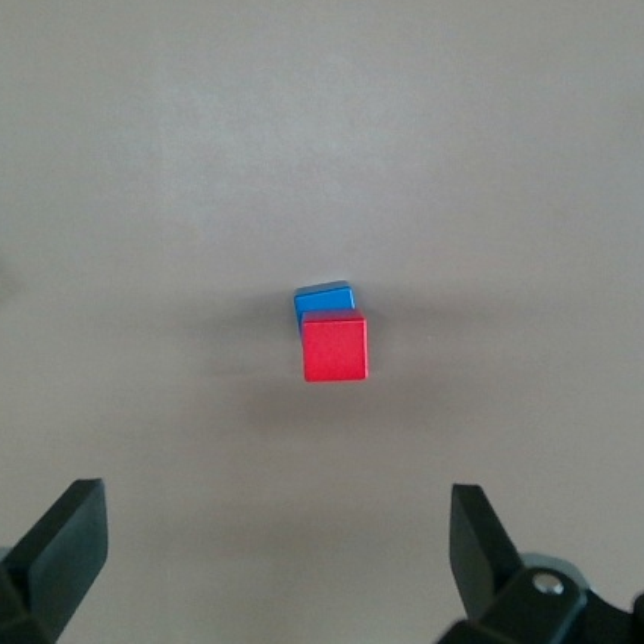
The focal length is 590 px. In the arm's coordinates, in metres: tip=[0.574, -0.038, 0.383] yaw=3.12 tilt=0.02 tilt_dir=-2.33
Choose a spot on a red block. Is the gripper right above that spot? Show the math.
Red block: at (334, 334)
Going straight down, the gripper lands at: (299, 314)
Error right in the picture ≈ 0.027 m
Error up in the picture ≈ -0.008 m
Picture right, in the arm's axes = (cos(yaw), sin(yaw)) = (cos(3.12), sin(3.12)) = (-1.000, 0.022)
Picture up, in the arm's axes = (-sin(yaw), cos(yaw)) = (-0.022, -1.000)
Move = error right * picture right + error up * picture up = 0.027 * (-1.000, 0.022) + (-0.008) * (-0.022, -1.000) = (-0.027, 0.009) m
New position = tip + move = (0.574, -0.038) + (-0.027, 0.009) = (0.547, -0.029) m
Length of the move = sqrt((-0.027)^2 + 0.009^2) = 0.028 m
Lined up (within 0.02 m)? 0.028 >= 0.02, so no
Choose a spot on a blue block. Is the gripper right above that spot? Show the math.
Blue block: at (329, 296)
Going straight down, the gripper lands at: (299, 314)
Error right in the picture ≈ 0.026 m
Error up in the picture ≈ 0.015 m
Picture right, in the arm's axes = (cos(yaw), sin(yaw)) = (cos(3.12), sin(3.12)) = (-1.000, 0.022)
Picture up, in the arm's axes = (-sin(yaw), cos(yaw)) = (-0.022, -1.000)
Move = error right * picture right + error up * picture up = 0.026 * (-1.000, 0.022) + 0.015 * (-0.022, -1.000) = (-0.026, -0.014) m
New position = tip + move = (0.574, -0.038) + (-0.026, -0.014) = (0.548, -0.052) m
Length of the move = sqrt((-0.026)^2 + (-0.014)^2) = 0.030 m
Lined up (within 0.02 m)? 0.030 >= 0.02, so no
